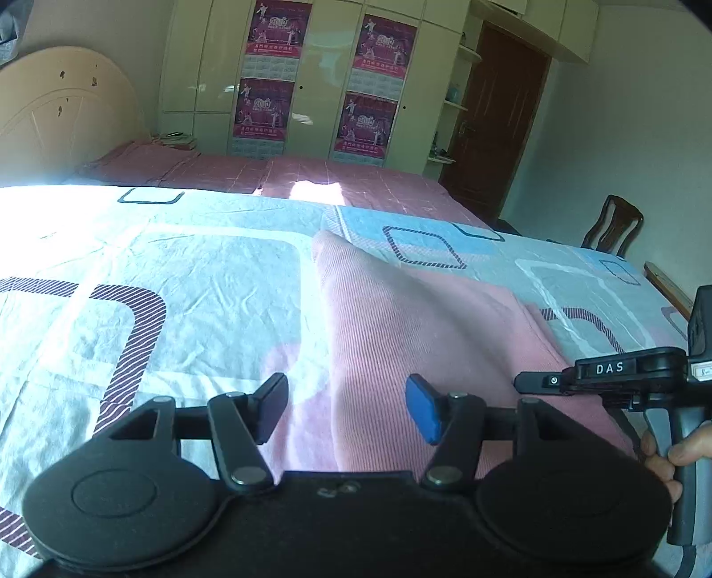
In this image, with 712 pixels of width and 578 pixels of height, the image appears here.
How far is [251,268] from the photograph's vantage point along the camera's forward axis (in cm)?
33.2

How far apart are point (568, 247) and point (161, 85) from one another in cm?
256.2

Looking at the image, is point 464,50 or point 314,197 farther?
point 464,50

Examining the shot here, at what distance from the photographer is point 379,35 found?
5.699 ft

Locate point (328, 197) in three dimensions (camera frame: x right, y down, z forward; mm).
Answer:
(-77, -400, 1216)

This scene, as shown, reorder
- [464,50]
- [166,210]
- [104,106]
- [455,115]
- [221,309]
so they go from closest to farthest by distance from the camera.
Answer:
[221,309]
[166,210]
[104,106]
[464,50]
[455,115]

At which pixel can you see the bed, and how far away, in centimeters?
[178,267], 30.7 centimeters

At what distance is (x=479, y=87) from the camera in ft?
7.930

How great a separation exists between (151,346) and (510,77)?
138.11 inches

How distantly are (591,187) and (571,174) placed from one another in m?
0.303

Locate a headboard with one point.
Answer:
(58, 116)

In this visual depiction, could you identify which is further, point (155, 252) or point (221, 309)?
point (155, 252)

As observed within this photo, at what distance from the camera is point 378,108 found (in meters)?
2.096

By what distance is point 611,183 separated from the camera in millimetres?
1866

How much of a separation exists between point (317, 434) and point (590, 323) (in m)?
0.427

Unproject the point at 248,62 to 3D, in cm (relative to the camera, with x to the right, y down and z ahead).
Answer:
(-68.5, -163.6, 175.1)

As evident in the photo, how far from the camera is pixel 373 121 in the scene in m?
2.150

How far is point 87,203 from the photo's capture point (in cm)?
38.0

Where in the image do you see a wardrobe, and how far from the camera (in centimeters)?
[312, 80], 190.7 centimeters

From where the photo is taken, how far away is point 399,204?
4.306 ft
